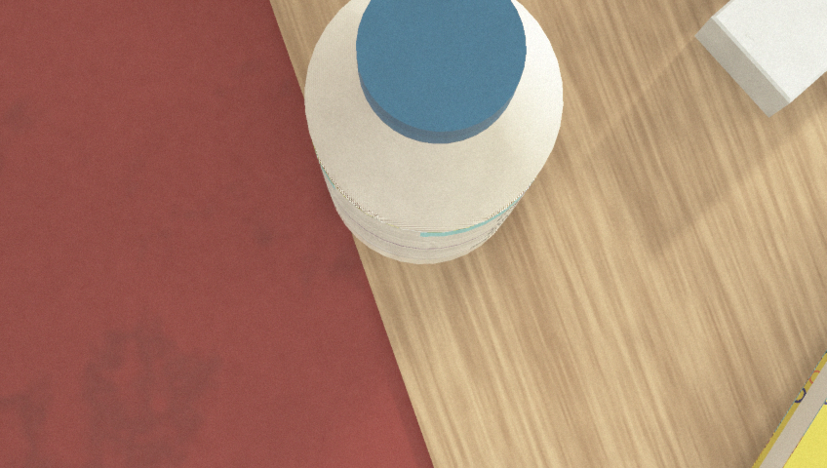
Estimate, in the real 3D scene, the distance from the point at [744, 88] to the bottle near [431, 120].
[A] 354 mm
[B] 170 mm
B
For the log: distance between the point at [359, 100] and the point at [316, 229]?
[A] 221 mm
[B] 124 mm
B
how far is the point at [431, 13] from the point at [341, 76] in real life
32 mm
